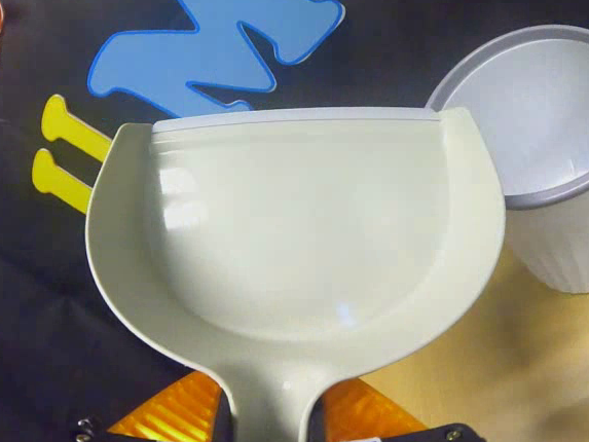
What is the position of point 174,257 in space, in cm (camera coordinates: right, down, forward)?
(-6.4, 2.2, 16.6)

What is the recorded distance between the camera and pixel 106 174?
15.9 centimetres

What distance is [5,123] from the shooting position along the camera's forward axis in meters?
0.529

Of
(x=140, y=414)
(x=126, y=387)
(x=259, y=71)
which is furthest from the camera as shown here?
(x=126, y=387)

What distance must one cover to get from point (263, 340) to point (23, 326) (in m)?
1.064

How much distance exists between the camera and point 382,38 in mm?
449

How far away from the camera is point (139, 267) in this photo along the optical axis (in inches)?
6.18

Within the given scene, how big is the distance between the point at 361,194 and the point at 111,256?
5.17 inches

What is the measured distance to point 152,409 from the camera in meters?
0.088

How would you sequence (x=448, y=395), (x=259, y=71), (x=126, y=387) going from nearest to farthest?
(x=448, y=395)
(x=259, y=71)
(x=126, y=387)

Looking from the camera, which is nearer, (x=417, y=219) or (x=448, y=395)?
(x=417, y=219)

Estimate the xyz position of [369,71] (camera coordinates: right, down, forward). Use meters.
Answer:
(0.131, -0.284, 0.494)

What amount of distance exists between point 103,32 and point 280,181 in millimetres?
559

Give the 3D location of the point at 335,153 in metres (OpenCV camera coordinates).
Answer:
(0.022, -0.039, 0.166)

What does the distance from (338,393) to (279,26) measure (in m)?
0.547

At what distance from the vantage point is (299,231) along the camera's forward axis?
16.4 centimetres

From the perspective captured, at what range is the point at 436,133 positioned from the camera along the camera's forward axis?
162 mm

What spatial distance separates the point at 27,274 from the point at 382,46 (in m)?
1.169

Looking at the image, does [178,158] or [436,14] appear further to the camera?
[436,14]

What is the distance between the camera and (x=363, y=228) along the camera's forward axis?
0.161 meters

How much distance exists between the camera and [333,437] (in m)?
0.081

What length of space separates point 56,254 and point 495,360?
104.7 cm

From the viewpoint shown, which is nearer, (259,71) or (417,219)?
(417,219)
